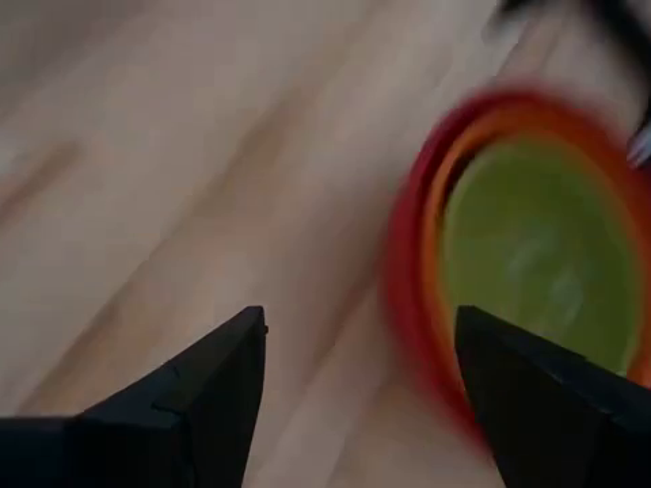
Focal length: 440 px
Based on this photo, what's the distance between the surface at (144, 57) and the surface at (213, 41)?
Options: 9.3 cm | 5.4 cm
5.4 cm
Can you estimate how far the surface at (175, 460) is from the surface at (326, 50)?
Options: 79.3 cm | 37.1 cm | 169.7 cm | 363.1 cm
37.1 cm
the depth at the surface at (175, 460)?
Options: 1.5 cm | 0.8 cm | 2.9 cm | 5.5 cm
5.5 cm
the surface at (213, 41) further than 15 cm from cam
Options: No | Yes
Yes
Would you say the surface at (446, 224) sits under 16 cm away from the camera?
Options: Yes | No
No
